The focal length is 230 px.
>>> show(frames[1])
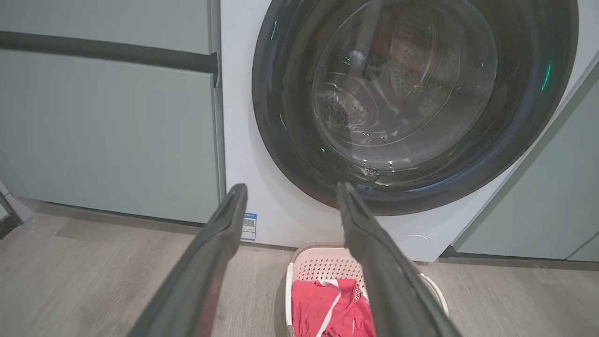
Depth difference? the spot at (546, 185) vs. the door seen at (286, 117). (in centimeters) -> 10.3
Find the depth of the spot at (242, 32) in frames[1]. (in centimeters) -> 34.8
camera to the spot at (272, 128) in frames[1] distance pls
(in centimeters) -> 40.7
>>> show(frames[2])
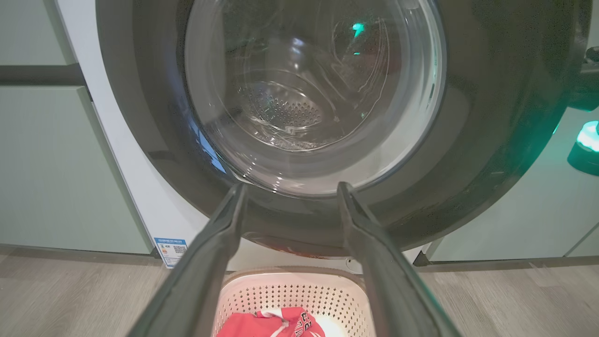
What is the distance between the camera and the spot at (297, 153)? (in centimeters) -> 39.8
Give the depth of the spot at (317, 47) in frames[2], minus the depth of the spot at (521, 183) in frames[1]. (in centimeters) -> -19.0
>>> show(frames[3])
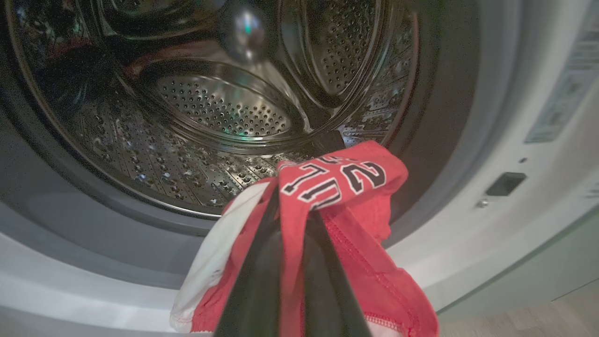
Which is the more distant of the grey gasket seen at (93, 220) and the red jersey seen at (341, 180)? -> grey gasket
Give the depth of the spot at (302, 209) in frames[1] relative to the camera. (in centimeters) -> 56.6
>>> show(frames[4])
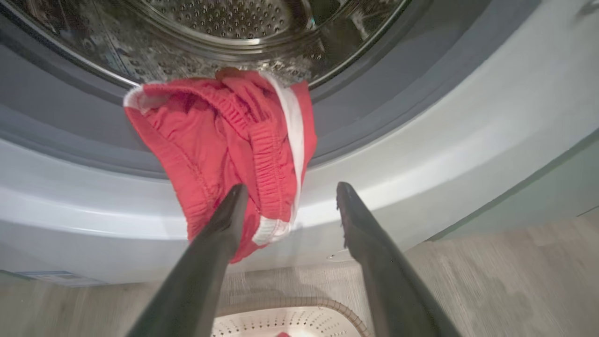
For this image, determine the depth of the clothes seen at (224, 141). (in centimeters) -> 17.3
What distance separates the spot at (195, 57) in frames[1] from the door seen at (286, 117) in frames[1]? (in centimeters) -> 17.6
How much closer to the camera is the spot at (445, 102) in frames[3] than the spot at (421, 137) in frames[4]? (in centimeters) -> 4.8
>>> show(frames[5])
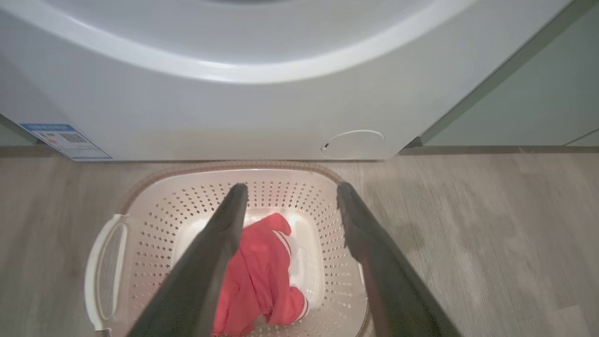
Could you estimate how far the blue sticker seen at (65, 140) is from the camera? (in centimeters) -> 34.6
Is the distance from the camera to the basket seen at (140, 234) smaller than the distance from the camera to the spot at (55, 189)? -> Yes
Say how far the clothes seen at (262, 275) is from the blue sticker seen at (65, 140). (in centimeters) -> 37.0
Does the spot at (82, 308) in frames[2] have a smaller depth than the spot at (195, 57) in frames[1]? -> No
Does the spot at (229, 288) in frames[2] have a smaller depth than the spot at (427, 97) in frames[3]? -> No
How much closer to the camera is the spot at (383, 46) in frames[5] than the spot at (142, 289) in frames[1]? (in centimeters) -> 32.4
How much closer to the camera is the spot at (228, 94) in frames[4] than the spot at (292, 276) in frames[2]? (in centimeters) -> 29.2
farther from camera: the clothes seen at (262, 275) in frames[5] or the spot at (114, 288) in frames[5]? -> clothes seen at (262, 275) in frames[5]
